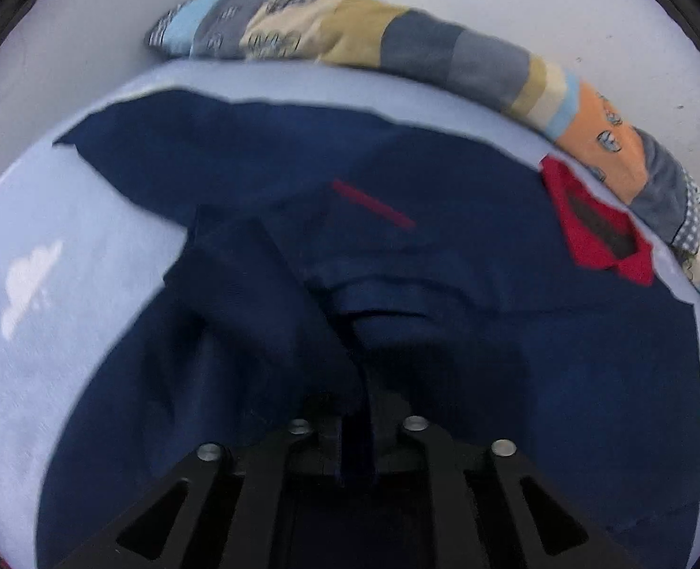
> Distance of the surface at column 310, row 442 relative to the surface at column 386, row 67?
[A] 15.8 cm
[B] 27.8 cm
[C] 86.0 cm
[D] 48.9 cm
[D] 48.9 cm
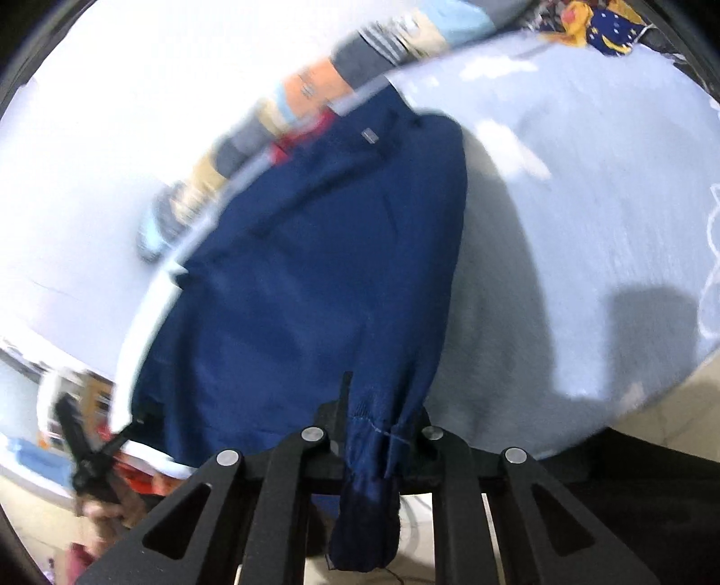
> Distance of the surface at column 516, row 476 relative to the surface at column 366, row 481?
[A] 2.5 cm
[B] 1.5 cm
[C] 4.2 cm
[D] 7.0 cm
[C] 4.2 cm
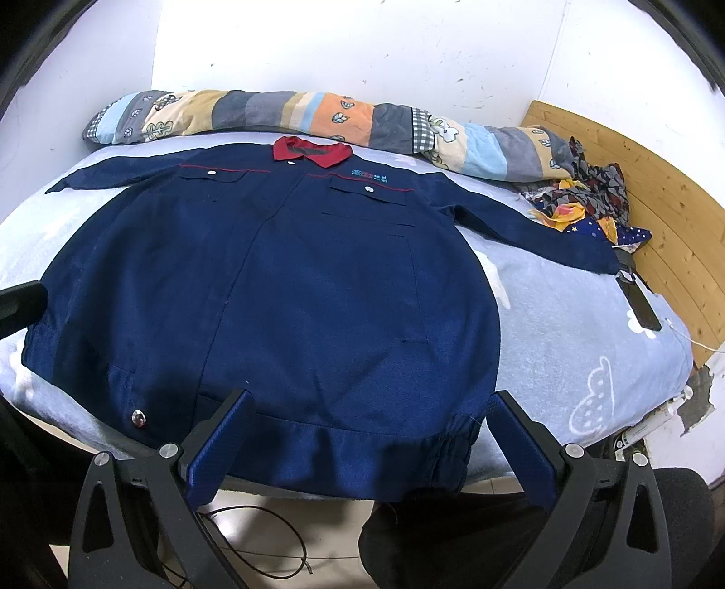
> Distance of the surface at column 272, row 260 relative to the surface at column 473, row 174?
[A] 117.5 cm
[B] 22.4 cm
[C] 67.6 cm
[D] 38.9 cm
[C] 67.6 cm
